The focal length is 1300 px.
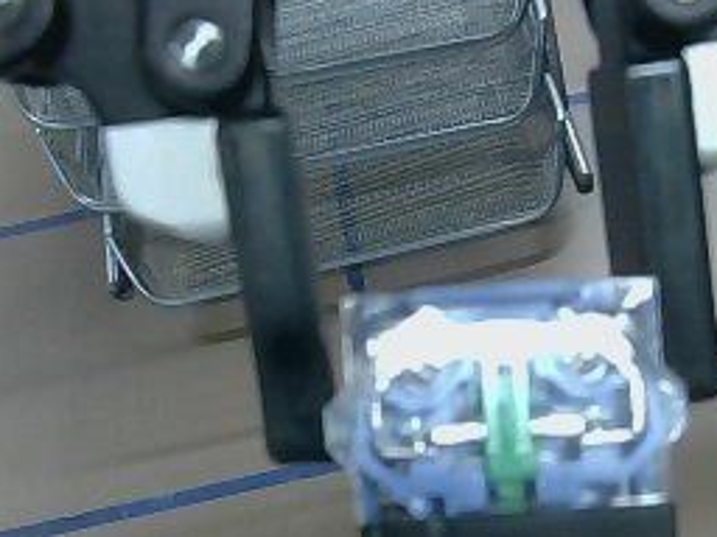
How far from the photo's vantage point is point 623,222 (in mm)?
151

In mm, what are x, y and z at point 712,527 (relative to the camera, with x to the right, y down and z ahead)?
(167, 122, 594)

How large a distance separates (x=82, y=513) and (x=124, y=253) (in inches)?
6.47

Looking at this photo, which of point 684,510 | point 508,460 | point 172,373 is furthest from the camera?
point 172,373

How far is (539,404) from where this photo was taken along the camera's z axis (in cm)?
14.1

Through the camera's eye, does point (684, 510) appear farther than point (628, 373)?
Yes

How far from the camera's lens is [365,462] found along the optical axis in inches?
5.69

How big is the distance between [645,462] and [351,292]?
0.62 meters

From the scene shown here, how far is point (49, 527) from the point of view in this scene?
67.8 cm

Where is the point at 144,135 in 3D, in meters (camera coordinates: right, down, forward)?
(-0.023, -0.014, 0.147)

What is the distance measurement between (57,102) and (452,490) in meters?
0.55

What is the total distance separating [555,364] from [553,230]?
61.2 cm

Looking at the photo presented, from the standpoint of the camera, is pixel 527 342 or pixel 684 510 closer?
pixel 527 342

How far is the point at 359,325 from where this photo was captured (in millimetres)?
149

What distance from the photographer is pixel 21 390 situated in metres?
0.75

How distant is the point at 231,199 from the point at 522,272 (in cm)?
59.3

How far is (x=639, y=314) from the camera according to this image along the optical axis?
0.464 ft

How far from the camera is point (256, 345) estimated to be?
0.15m

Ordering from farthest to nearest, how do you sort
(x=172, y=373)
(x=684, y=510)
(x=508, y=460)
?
1. (x=172, y=373)
2. (x=684, y=510)
3. (x=508, y=460)

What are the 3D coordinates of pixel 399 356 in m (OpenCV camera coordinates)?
(0.005, 0.010, 0.145)

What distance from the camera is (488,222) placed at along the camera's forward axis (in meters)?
0.75

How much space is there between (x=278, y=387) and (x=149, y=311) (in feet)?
2.08
